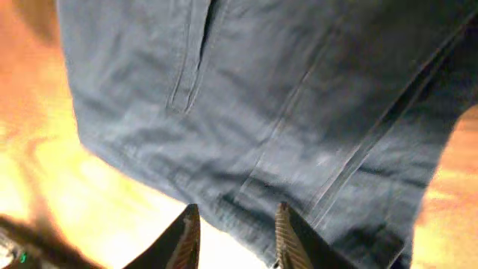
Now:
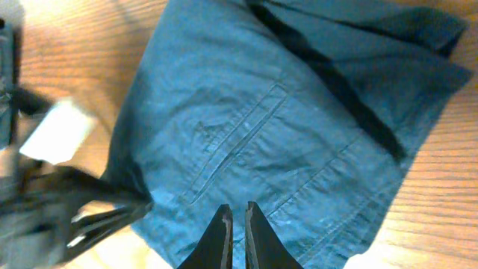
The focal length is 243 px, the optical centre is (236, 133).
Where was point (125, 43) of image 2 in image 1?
out of view
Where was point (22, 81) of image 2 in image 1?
out of view
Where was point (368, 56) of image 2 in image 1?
out of view
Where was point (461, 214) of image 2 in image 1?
out of view
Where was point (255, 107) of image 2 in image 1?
out of view
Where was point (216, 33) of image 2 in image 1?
out of view
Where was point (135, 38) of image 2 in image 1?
out of view
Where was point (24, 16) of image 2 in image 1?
out of view
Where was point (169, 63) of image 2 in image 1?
out of view
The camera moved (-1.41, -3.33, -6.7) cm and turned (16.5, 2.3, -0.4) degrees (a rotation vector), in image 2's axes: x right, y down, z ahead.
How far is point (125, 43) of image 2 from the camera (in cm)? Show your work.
Match in image 1: out of view, so can't triangulate
Estimated depth ≈ 29.7 cm
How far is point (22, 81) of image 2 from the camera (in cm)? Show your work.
Match in image 1: out of view, so can't triangulate
Estimated depth ≈ 39.9 cm
